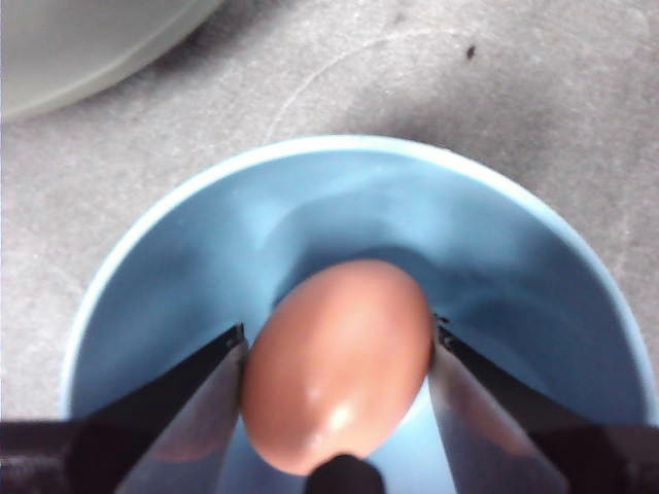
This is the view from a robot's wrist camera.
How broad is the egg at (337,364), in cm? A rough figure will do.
4
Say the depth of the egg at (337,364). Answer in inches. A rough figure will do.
4
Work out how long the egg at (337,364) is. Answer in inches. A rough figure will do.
2
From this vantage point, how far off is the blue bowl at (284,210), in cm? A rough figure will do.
11
